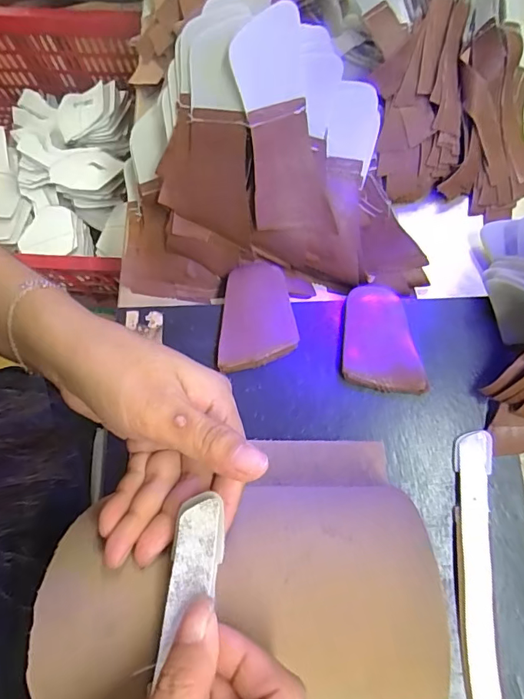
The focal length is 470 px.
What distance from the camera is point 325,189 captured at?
358 mm

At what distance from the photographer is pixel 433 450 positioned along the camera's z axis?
342 millimetres

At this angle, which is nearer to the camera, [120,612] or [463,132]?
[120,612]

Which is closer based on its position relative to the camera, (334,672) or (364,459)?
(334,672)

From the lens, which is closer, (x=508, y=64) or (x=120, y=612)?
(x=120, y=612)

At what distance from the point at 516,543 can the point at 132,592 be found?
0.858ft

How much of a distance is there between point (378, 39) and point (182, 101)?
200mm

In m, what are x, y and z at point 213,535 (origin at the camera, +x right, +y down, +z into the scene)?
(-0.021, 0.081, 0.205)

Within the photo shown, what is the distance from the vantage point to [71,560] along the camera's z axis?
9.00 inches

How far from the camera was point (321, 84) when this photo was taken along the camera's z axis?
333 millimetres

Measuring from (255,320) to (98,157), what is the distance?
574 millimetres

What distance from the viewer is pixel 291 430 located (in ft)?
1.147

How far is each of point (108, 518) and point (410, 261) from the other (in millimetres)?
294

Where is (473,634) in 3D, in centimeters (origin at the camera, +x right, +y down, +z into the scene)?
(14.1, 18.9, 30.8)

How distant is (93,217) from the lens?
78.9 centimetres

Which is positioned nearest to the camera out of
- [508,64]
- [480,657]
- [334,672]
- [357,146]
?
[334,672]

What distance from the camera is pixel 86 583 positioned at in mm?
220

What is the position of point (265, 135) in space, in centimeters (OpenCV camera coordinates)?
(0.2, -15.1, 32.6)

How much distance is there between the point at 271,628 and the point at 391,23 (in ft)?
1.529

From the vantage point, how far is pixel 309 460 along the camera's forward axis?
1.096 feet

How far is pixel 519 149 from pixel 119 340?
1.322 feet

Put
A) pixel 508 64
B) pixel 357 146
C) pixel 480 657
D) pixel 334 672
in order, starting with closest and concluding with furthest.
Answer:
pixel 334 672
pixel 480 657
pixel 357 146
pixel 508 64

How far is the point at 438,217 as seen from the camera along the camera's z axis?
1.362 ft
